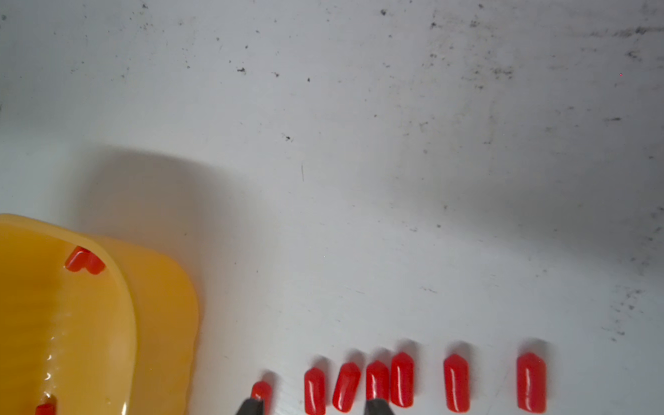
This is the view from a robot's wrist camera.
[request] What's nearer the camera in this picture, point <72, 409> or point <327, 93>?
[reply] Point <327, 93>.
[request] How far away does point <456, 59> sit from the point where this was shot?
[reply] 185mm.
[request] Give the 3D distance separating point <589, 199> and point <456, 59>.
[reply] 89mm.
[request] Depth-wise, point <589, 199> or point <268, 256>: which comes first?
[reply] Point <589, 199>.
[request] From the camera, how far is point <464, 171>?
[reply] 179mm.
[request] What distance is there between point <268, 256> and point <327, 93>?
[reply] 98mm.
